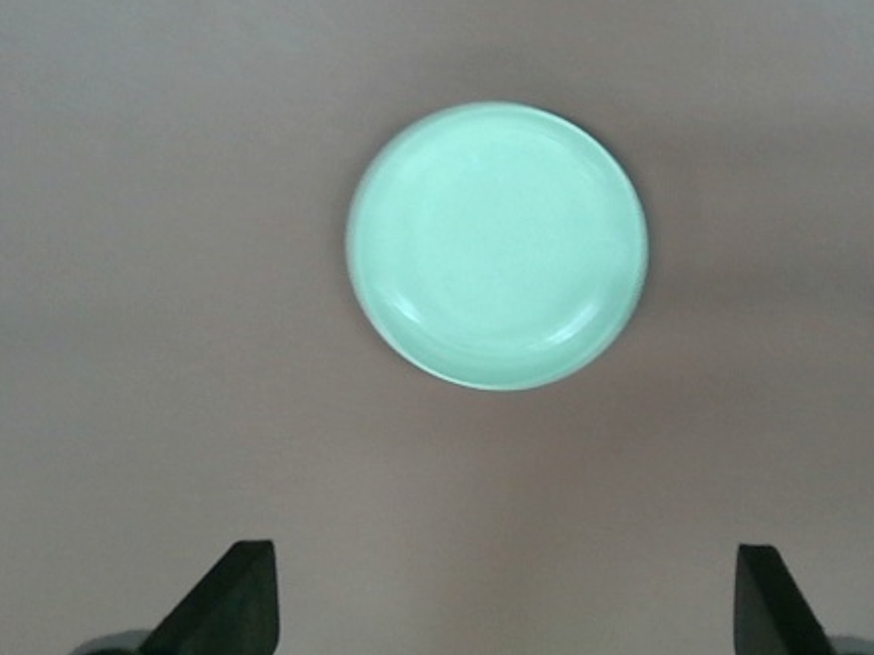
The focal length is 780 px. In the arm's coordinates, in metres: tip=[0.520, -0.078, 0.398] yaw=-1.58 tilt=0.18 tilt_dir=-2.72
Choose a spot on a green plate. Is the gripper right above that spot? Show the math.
Green plate: at (497, 244)
Going straight down, the gripper lands at: (496, 241)
Gap right in the image ≈ 0.001 m
Gap up in the image ≈ -0.002 m
Image right, in the arm's axes = (cos(yaw), sin(yaw)) = (cos(-1.58), sin(-1.58)) = (-0.009, -1.000)
Image up, in the arm's axes = (-sin(yaw), cos(yaw)) = (1.000, -0.009)
Move = gap right · image right + gap up · image up = 0.001 · (-0.009, -1.000) + (-0.002) · (1.000, -0.009) = (-0.002, -0.001) m
New position = tip + move = (0.520, -0.078) + (-0.002, -0.001) = (0.518, -0.079) m
Distance to move = √((-0.002)² + (-0.001)²) = 0.002 m
Lined up (within 0.02 m)? 0.002 < 0.02, so yes
